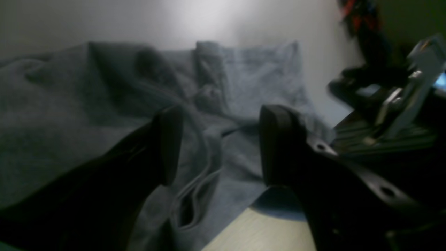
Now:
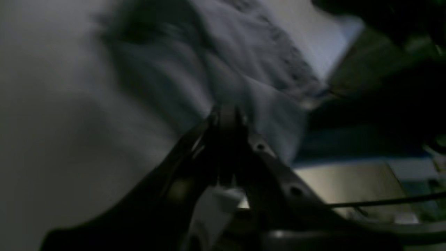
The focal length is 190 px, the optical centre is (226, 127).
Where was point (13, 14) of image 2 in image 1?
[25, 11]
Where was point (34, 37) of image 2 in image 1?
[36, 35]
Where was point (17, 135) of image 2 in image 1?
out of view
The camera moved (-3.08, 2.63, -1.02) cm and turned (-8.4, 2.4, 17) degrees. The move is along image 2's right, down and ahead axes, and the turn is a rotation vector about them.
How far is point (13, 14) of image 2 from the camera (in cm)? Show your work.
In image 1: (25, 11)
Lens distortion: too large to triangulate
Estimated depth ≈ 14.7 cm
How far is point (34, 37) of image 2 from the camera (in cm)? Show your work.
In image 1: (36, 35)
Lens distortion: too large to triangulate
Estimated depth ≈ 15.1 cm
